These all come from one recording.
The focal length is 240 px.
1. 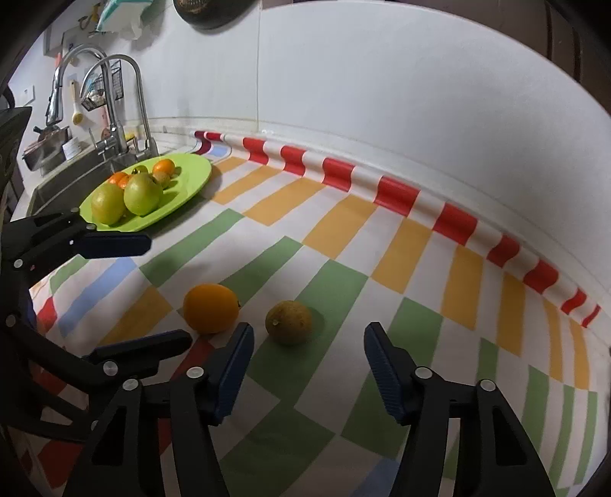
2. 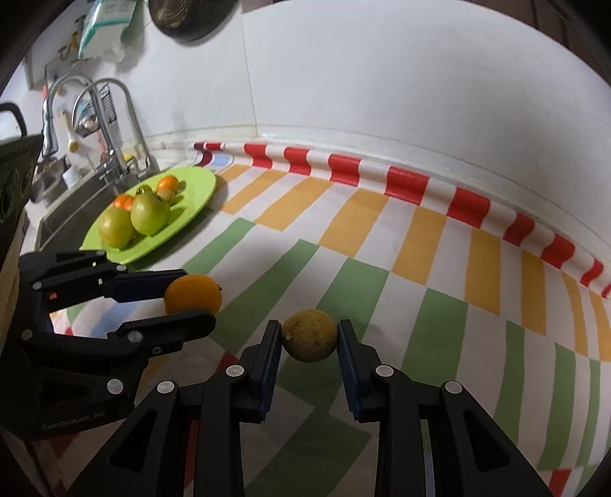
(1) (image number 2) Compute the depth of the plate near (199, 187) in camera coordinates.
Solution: ~27.6 centimeters
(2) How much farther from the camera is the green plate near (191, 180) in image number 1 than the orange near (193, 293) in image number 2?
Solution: 14.5 centimeters
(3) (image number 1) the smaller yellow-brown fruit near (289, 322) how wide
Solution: ~2.9 centimeters
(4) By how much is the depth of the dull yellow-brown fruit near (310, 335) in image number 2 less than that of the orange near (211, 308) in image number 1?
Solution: 2.6 centimeters
